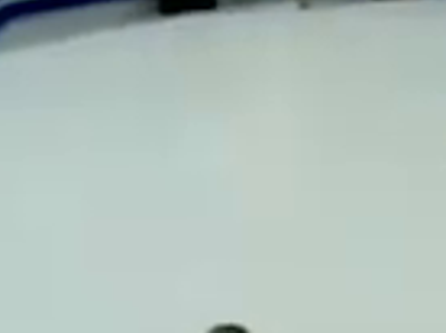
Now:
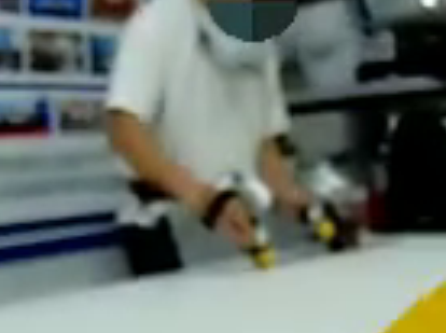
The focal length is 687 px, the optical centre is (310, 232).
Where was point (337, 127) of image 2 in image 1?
out of view
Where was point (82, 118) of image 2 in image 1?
out of view
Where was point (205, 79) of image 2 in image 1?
out of view
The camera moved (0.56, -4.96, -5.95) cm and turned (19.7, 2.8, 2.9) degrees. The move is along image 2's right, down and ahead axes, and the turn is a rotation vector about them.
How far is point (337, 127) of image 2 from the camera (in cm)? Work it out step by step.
In image 1: out of view, so can't triangulate
Estimated depth ≈ 365.4 cm
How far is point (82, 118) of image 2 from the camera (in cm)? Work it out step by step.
In image 1: out of view, so can't triangulate
Estimated depth ≈ 253.7 cm
